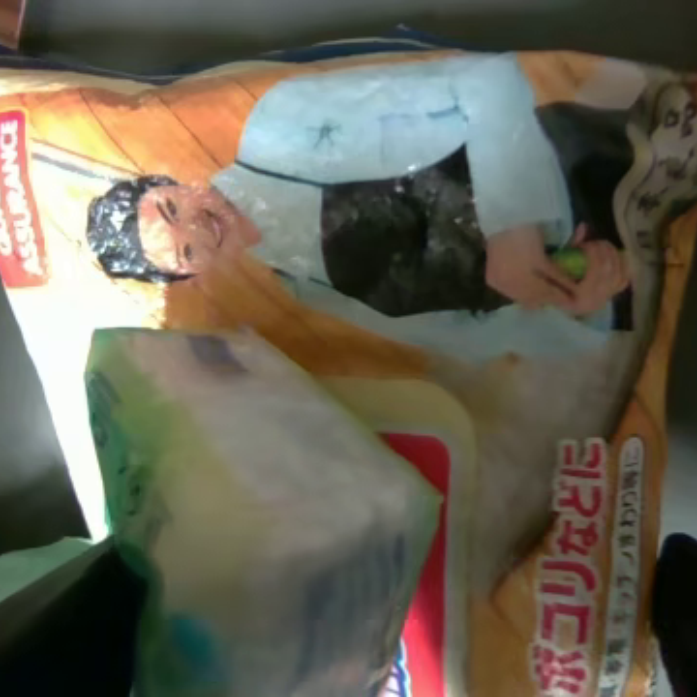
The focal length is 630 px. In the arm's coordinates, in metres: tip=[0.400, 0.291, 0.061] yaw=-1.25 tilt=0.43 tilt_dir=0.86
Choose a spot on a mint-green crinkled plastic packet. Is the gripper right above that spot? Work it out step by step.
Mint-green crinkled plastic packet: at (275, 514)
Spot straight below the gripper: (387, 572)
Error right in the image ≈ -0.007 m
Error up in the image ≈ 0.018 m
Image right, in the arm's axes = (cos(yaw), sin(yaw)) = (cos(-1.25), sin(-1.25)) = (0.315, -0.949)
Image up, in the arm's axes = (-sin(yaw), cos(yaw)) = (0.949, 0.315)
Move = error right * image right + error up * image up = -0.007 * (0.315, -0.949) + 0.018 * (0.949, 0.315) = (0.015, 0.012) m
Goal = tip + move = (0.400, 0.291) + (0.015, 0.012) = (0.415, 0.303) m
Distance to move = sqrt(0.015^2 + 0.012^2) = 0.019 m
Lined up (within 0.02 m)? 0.019 < 0.02, so yes
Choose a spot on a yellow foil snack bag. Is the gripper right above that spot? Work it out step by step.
Yellow foil snack bag: at (395, 202)
Spot straight below the gripper: (387, 572)
Error right in the image ≈ 0.002 m
Error up in the image ≈ 0.055 m
Image right, in the arm's axes = (cos(yaw), sin(yaw)) = (cos(-1.25), sin(-1.25)) = (0.315, -0.949)
Image up, in the arm's axes = (-sin(yaw), cos(yaw)) = (0.949, 0.315)
Move = error right * image right + error up * image up = 0.002 * (0.315, -0.949) + 0.055 * (0.949, 0.315) = (0.053, 0.015) m
Goal = tip + move = (0.400, 0.291) + (0.053, 0.015) = (0.453, 0.306) m
Distance to move = sqrt(0.053^2 + 0.015^2) = 0.055 m
Lined up (within 0.02 m)? 0.055 >= 0.02, so no
